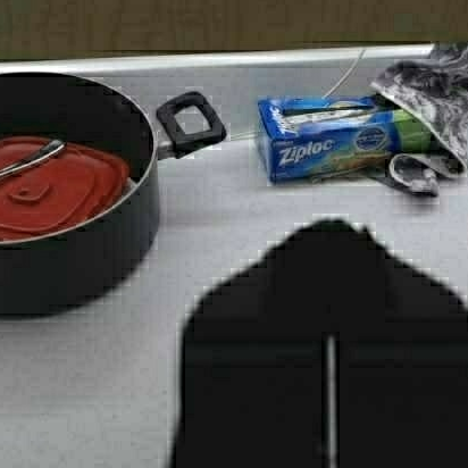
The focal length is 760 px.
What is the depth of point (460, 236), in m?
0.770
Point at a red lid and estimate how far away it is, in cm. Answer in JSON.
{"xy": [58, 194], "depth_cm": 71.3}
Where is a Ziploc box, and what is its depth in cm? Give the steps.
Position in the image: (318, 135)
Endpoints: (257, 139), (431, 137)
Span in pixels = sqrt((431 - 257)^2 + (139 - 137)^2) = 174 px
Physical span: about 18.6 cm
Depth = focal length * physical span / span in pixels = 760 * 18.6 / 174 = 81.2 cm
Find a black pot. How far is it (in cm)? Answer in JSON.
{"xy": [52, 274], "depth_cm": 60.6}
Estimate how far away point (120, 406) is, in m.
0.590
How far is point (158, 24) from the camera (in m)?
0.382
